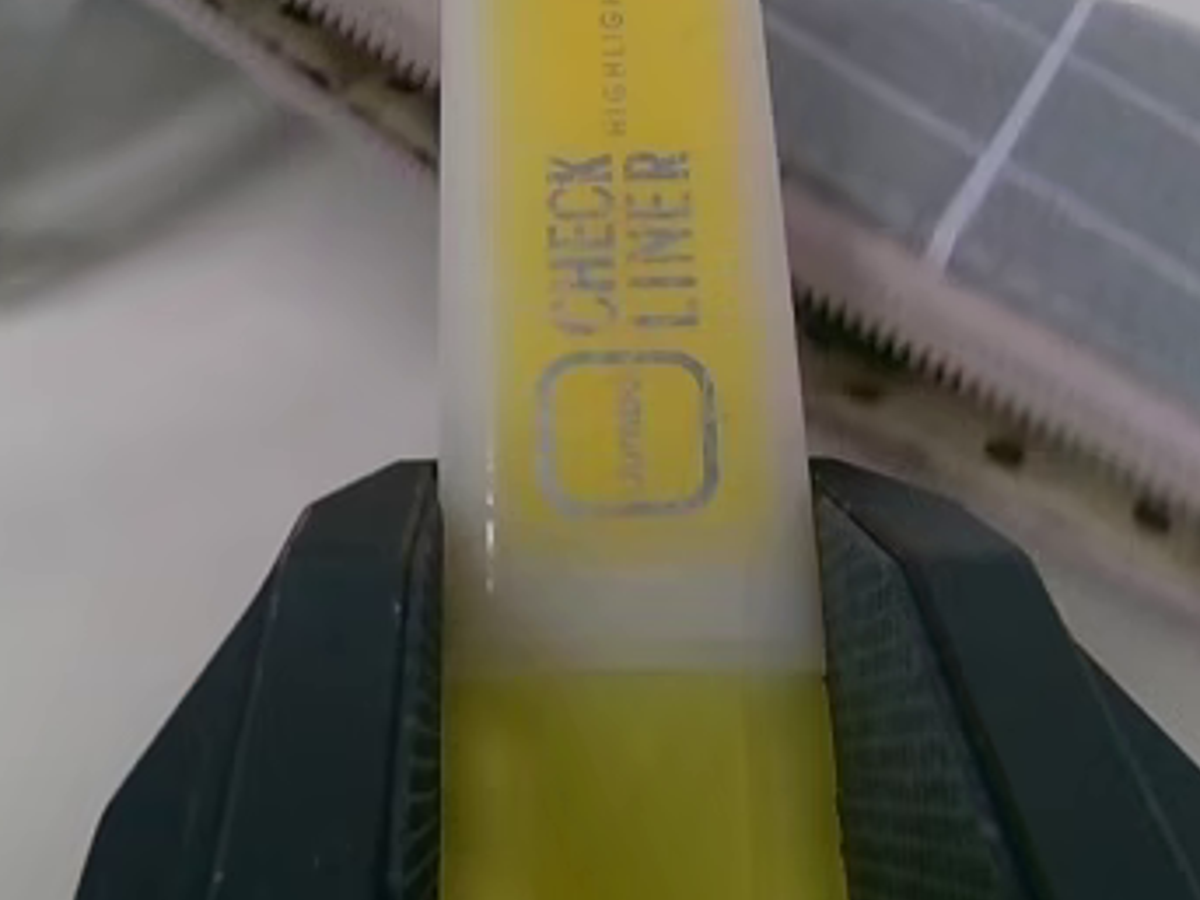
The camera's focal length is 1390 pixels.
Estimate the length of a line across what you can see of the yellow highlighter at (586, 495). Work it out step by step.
Actual span ≈ 2.4 cm
Endpoints: (442, 495), (806, 495)
Apparent span = 806 − 442 = 364 px
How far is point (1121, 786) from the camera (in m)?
0.062
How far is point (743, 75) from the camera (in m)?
0.105
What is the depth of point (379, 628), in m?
0.071
